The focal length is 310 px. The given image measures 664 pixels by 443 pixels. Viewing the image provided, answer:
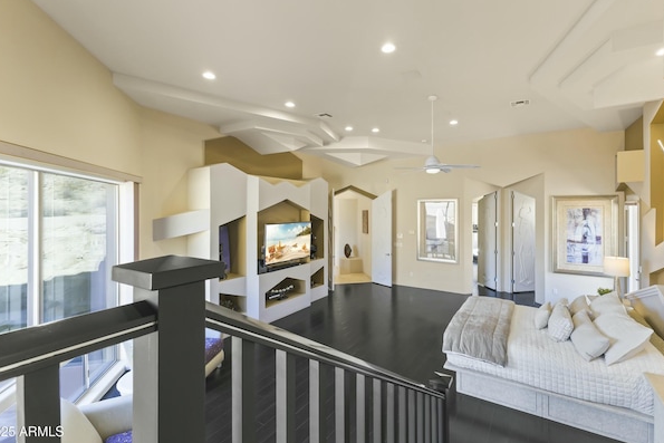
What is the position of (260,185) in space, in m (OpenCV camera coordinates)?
(-1.14, -0.58, 4.98)

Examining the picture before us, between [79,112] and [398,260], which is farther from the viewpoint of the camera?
[398,260]

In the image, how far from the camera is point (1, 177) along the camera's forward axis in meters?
2.24

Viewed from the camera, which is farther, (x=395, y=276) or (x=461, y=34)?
(x=395, y=276)

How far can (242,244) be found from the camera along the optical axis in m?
5.01

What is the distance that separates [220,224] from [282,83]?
218cm

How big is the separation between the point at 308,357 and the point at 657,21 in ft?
11.2

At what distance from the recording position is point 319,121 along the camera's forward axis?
4911mm

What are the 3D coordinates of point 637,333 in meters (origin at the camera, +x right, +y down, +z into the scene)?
(2.53, 0.92, 2.49)

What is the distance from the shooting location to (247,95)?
3.88 metres

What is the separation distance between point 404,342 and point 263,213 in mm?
3186

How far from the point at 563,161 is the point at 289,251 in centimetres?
524

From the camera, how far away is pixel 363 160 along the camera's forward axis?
24.0ft

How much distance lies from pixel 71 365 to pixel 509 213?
7.46 m

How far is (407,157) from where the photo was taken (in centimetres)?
706

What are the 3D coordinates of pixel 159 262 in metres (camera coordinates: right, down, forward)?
(-0.33, 0.08, 0.60)

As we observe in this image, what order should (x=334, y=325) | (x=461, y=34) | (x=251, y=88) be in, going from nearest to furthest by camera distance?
(x=461, y=34) < (x=251, y=88) < (x=334, y=325)

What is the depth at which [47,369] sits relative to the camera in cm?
42

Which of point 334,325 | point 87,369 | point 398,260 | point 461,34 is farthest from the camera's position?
point 398,260

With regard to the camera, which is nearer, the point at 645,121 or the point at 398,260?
the point at 645,121

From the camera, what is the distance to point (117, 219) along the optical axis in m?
3.69

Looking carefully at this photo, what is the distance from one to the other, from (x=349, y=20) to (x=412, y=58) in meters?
0.85

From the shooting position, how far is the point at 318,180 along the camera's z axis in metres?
6.51
